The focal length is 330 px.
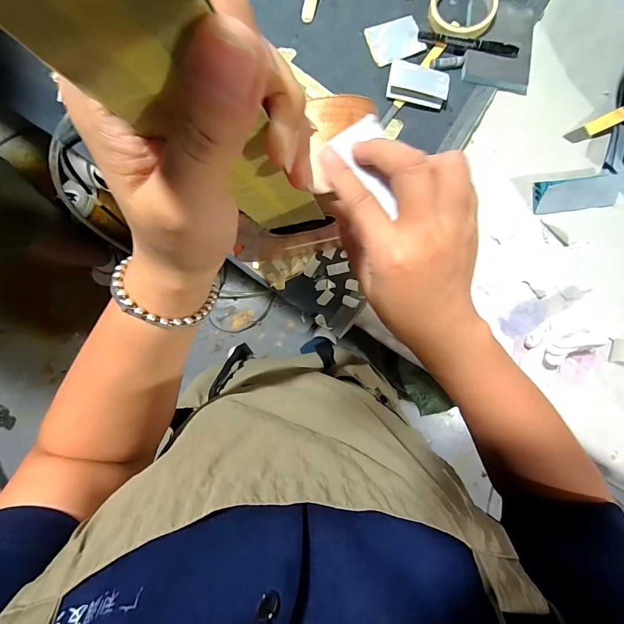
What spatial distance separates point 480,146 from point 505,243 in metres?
0.15

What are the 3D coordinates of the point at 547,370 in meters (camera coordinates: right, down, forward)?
(0.363, 0.090, 0.510)

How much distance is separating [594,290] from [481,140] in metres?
0.29

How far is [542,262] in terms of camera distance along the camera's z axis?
1.687 ft

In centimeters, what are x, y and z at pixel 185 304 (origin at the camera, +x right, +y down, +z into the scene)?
(-6.5, -0.4, 17.0)

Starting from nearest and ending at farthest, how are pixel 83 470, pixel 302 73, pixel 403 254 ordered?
1. pixel 403 254
2. pixel 83 470
3. pixel 302 73

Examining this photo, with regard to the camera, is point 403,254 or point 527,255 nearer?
point 403,254

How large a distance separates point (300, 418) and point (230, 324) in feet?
3.45

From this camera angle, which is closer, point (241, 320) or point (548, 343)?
point (548, 343)

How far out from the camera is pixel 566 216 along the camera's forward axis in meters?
0.52

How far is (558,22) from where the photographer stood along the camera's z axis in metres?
0.51

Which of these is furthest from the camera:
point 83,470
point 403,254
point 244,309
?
point 244,309

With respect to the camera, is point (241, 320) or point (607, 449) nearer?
point (607, 449)

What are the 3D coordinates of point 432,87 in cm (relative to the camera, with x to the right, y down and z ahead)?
(17.2, -32.2, 47.5)

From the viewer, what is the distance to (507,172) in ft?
1.68

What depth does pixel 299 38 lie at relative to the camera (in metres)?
0.48

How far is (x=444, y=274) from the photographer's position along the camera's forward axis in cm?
19.4

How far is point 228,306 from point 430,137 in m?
0.93

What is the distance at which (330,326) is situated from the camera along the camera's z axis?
519mm

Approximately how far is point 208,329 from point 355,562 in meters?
1.15

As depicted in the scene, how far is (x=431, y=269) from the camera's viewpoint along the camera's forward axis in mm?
188

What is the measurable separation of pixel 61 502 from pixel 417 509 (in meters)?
0.20

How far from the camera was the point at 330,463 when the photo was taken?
18.4 cm
